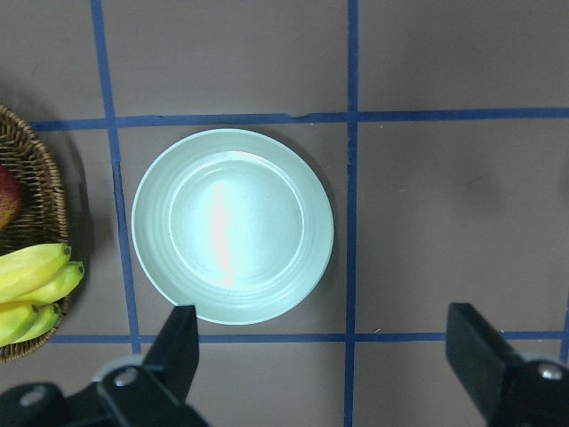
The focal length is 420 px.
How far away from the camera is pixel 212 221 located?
42.5 cm

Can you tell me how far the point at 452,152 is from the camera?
0.41 m

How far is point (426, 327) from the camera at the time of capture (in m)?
0.46

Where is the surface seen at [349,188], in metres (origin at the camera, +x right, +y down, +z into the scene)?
(0.059, -0.025, 0.423)

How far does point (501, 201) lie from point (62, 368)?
0.52 m

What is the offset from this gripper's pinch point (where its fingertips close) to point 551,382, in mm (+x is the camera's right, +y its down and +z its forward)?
(48, 0, -65)

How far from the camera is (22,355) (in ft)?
1.40

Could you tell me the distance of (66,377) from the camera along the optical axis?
47.7 cm

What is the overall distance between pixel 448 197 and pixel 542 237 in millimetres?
110

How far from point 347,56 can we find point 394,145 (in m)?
0.10

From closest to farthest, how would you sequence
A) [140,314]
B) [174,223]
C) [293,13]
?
[293,13] < [174,223] < [140,314]

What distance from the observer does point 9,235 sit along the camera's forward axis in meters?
0.43

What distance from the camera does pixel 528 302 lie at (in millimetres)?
449

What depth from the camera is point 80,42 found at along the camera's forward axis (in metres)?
0.40

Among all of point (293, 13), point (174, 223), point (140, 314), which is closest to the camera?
point (293, 13)

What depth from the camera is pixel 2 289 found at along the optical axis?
344 millimetres

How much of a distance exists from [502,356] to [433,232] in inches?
13.25

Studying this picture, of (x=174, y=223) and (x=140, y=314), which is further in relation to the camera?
(x=140, y=314)

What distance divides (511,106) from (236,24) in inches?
10.90

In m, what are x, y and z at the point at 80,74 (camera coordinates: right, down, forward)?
(-0.205, -0.134, 0.403)

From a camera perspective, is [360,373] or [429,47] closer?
[429,47]

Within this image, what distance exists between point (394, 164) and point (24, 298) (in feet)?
1.21

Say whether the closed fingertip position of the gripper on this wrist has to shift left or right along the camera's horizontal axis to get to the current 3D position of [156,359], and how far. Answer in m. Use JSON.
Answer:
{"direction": "left", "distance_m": 0.047}

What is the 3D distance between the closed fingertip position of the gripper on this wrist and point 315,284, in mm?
262

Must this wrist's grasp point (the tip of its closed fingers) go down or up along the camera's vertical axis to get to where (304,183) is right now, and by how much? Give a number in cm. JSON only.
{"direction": "up", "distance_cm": 6.7}

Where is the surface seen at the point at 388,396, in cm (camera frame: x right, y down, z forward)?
(11.1, 21.1, 47.6)
